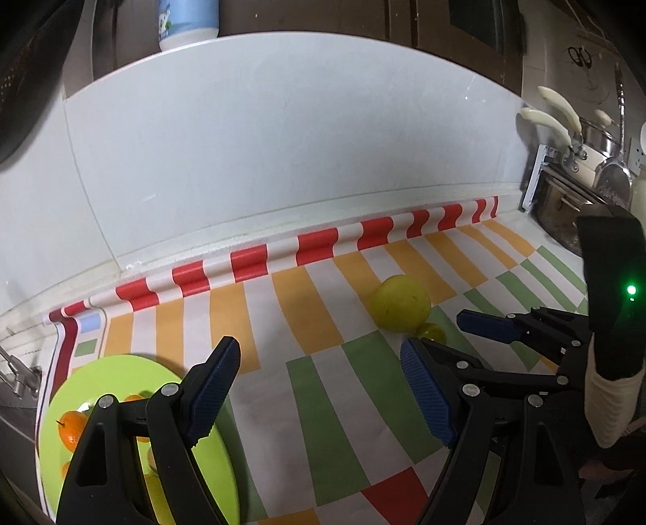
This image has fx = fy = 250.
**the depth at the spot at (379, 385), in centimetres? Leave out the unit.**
17.2

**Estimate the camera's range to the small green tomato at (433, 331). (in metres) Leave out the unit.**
0.180

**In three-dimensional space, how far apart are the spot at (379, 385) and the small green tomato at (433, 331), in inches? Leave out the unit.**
2.4

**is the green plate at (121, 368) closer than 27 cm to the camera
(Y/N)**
Y

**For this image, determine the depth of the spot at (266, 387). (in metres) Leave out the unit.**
0.173

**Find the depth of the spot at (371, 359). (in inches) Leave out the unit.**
7.5

